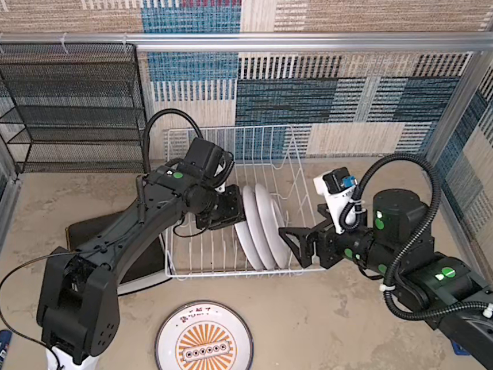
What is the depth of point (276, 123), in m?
1.179
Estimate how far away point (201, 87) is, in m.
1.089
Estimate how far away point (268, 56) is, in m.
1.022
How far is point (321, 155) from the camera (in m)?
1.266
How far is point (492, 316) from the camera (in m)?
0.490
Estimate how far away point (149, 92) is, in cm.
109.0
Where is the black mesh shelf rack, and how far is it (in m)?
(43, 99), 1.097 m
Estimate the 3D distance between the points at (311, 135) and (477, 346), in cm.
79.8
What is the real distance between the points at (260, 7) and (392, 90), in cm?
41.9
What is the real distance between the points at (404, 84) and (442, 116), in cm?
15.7
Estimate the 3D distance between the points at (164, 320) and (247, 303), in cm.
18.5
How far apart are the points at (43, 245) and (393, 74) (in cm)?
94.8
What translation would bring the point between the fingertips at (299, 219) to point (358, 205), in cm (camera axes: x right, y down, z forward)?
6.0, -2.4, -12.1
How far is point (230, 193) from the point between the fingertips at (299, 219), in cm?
14.5
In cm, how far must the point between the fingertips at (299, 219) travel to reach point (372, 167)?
17.9
